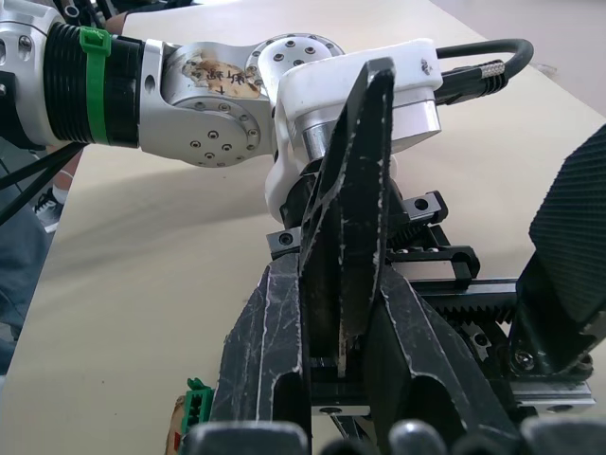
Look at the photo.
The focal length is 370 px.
In camera coordinates, the spot at pixel [348, 264] has a depth of 66 millimetres.
The spot at pixel [24, 352] appears at a camera distance of 176 millimetres.
In camera coordinates, the spot at pixel [431, 242] has a depth of 135 millimetres.
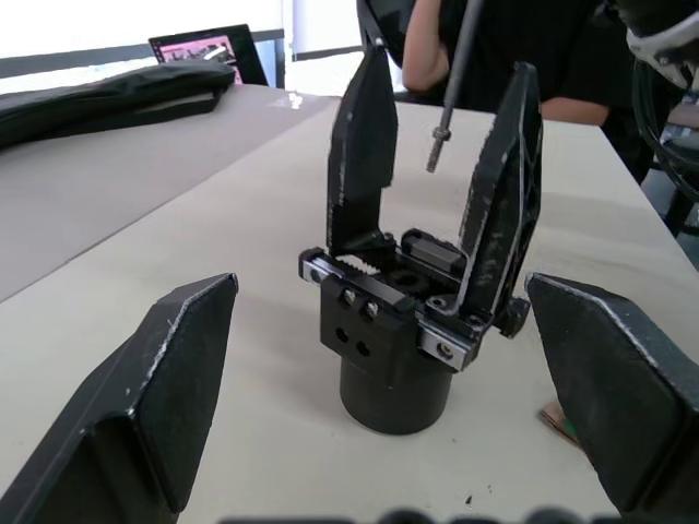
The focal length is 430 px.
In camera coordinates, the spot at pixel [84, 254] has a depth of 274 millimetres.
The spot at pixel [109, 391] appears at a camera distance of 61 millimetres.
In camera coordinates, the spot at pixel [419, 354] has a depth of 143 millimetres.
